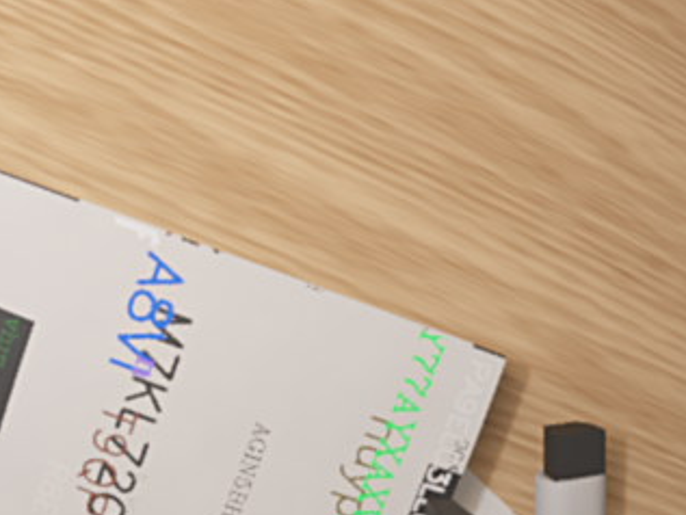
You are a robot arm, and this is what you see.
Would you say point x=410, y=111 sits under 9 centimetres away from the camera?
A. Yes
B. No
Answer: B
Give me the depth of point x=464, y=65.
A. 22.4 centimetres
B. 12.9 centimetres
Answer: A
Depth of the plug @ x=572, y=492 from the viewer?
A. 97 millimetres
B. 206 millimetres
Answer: B
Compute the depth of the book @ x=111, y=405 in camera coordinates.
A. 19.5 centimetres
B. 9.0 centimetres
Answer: A
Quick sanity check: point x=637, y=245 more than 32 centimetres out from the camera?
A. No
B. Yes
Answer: A
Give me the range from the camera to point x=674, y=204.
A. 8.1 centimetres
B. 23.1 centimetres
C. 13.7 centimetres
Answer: B
